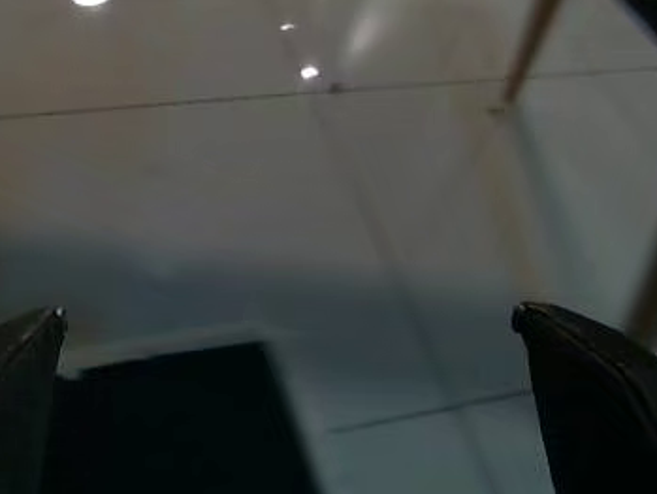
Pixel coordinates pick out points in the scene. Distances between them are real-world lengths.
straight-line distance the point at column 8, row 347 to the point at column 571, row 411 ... 0.068 m.
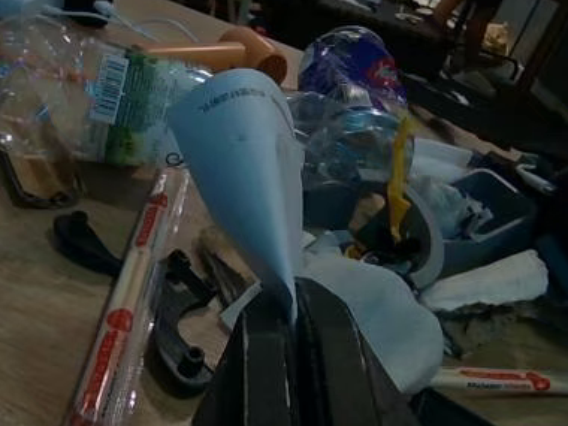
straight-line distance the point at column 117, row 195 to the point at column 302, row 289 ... 0.233 m.
